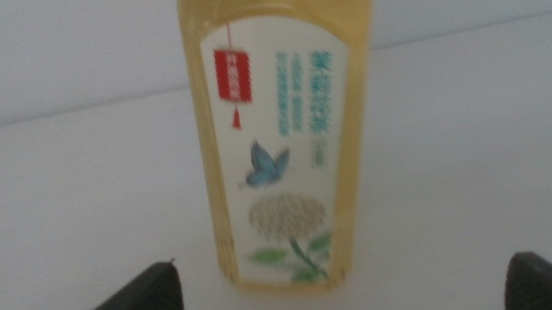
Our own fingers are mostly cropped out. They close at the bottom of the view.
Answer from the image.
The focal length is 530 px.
Give the straight-line distance between the bottle and the tool tip.
8.6 centimetres

